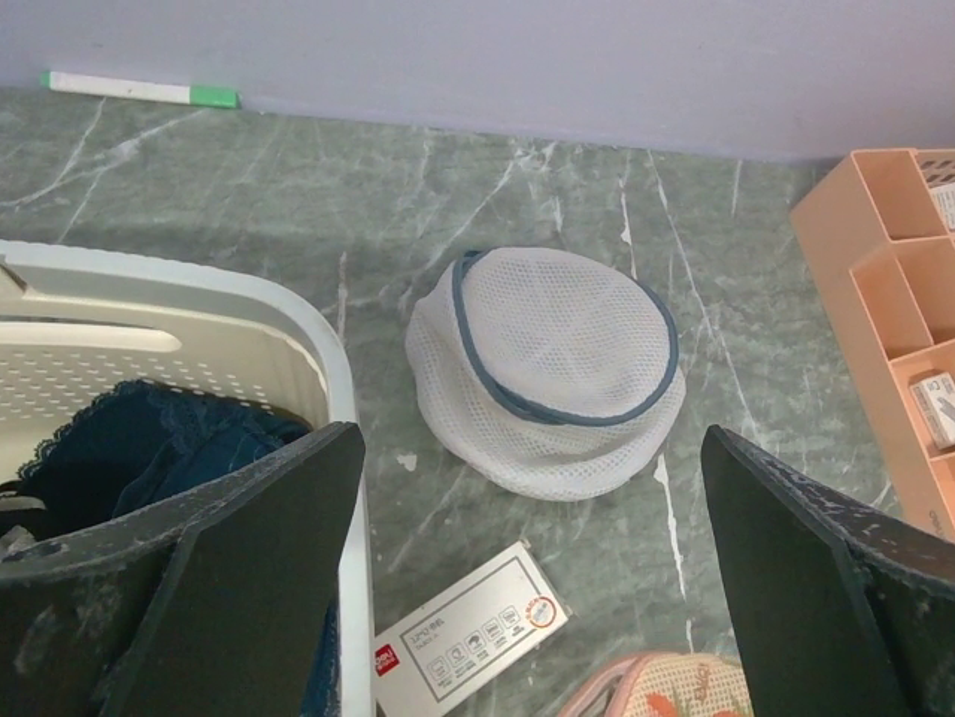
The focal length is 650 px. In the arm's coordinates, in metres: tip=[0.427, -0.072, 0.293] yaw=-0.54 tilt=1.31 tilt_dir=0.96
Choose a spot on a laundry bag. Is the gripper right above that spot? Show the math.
Laundry bag: pixel (542, 335)
Going straight down, the gripper lands at: (433, 568)
Offset right in the picture ~ 0.057 m
Offset up in the picture ~ 0.150 m
Picture right, in the arm's axes = (cos(yaw), sin(yaw)) = (cos(-0.54), sin(-0.54)) = (0.858, -0.514)
Picture up, in the arm's axes = (-sin(yaw), cos(yaw)) = (0.514, 0.858)
Move = offset right * picture right + offset up * picture up = 0.057 * (0.858, -0.514) + 0.150 * (0.514, 0.858) = (0.126, 0.099) m
Target = tip + move = (0.427, -0.072) + (0.126, 0.099) = (0.553, 0.027) m
Distance to move = sqrt(0.126**2 + 0.099**2) = 0.160 m
Lined up (within 0.02 m)? 0.160 >= 0.02, so no
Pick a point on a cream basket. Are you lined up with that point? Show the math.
Cream basket: pixel (58, 320)
Going straight down, the gripper lands at: (433, 568)
Offset right in the picture ~ -0.165 m
Offset up in the picture ~ 0.071 m
Picture right, in the arm's axes = (cos(yaw), sin(yaw)) = (cos(-0.54), sin(-0.54)) = (0.858, -0.514)
Picture up, in the arm's axes = (-sin(yaw), cos(yaw)) = (0.514, 0.858)
Move = offset right * picture right + offset up * picture up = -0.165 * (0.858, -0.514) + 0.071 * (0.514, 0.858) = (-0.105, 0.146) m
Target = tip + move = (0.427, -0.072) + (-0.105, 0.146) = (0.322, 0.074) m
Distance to move = sqrt((-0.105)**2 + 0.146**2) = 0.180 m
Lined up (within 0.02 m)? 0.180 >= 0.02, so no
